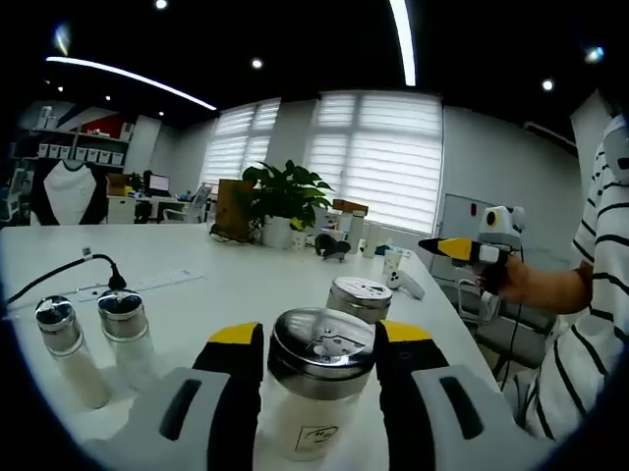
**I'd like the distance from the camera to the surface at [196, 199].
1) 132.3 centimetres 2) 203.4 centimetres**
2

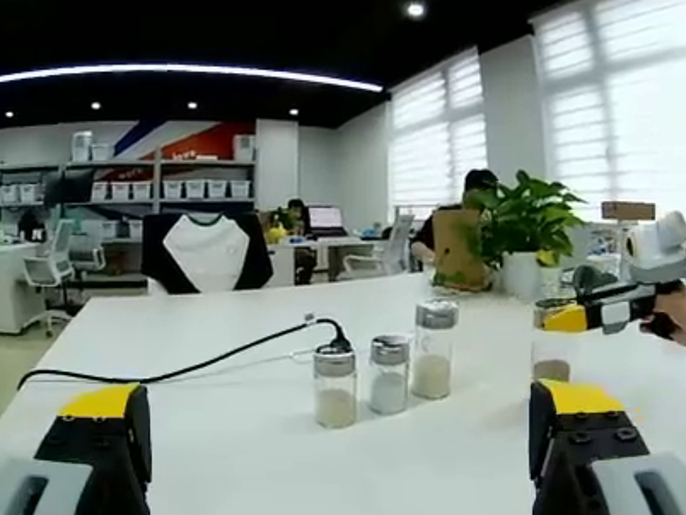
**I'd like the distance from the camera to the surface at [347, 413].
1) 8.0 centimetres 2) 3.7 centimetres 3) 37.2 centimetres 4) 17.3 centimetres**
3

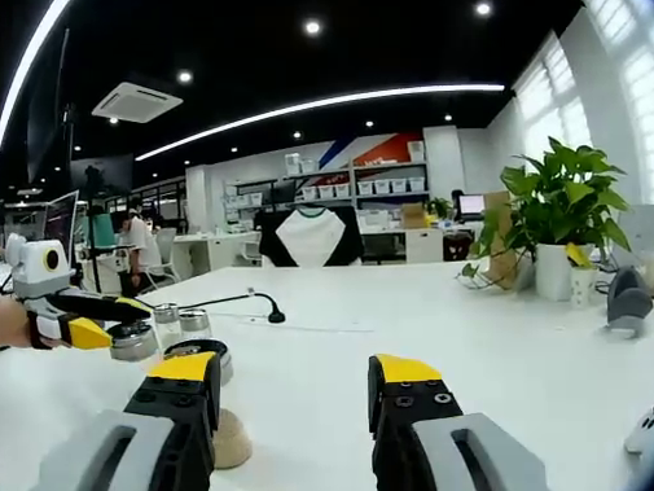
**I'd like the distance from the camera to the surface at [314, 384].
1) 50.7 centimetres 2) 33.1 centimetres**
2

